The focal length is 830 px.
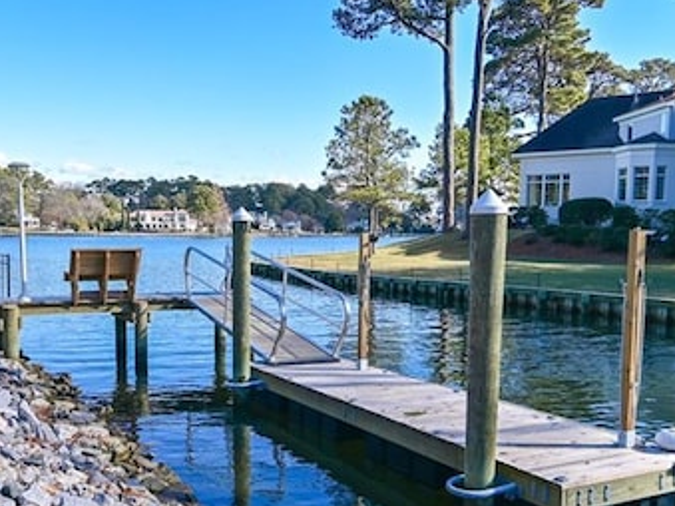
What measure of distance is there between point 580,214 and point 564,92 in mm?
16648

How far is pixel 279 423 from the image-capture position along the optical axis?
9.22 metres

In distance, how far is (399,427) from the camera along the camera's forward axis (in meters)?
6.90

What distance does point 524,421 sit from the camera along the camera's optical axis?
6.94 m

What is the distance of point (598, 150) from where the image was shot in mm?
32484

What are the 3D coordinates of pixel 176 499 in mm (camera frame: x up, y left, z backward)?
(-1932, 1266, -6332)

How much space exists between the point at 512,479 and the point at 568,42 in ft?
122

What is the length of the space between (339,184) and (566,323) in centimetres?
3932

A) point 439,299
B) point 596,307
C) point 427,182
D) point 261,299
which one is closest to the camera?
point 596,307

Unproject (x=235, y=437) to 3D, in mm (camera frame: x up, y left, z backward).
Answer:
(-1974, 1088, -8711)

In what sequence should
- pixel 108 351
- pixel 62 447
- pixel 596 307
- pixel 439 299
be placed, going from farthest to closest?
pixel 439 299
pixel 596 307
pixel 108 351
pixel 62 447

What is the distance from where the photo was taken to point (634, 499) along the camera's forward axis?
5695 mm

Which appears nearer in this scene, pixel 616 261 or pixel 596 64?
pixel 616 261

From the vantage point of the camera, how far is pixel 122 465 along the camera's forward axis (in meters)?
7.07

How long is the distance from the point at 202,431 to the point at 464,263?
20.2 m

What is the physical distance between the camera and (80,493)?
5417mm

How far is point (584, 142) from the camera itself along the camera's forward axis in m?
33.6

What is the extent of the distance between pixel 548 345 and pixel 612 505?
9.31 m

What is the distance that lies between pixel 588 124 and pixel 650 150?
212 inches

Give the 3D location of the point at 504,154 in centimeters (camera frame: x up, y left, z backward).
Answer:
(527, -902, -4605)

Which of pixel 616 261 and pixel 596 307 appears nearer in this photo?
pixel 596 307

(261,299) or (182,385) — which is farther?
(261,299)

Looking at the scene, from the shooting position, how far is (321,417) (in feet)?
28.3
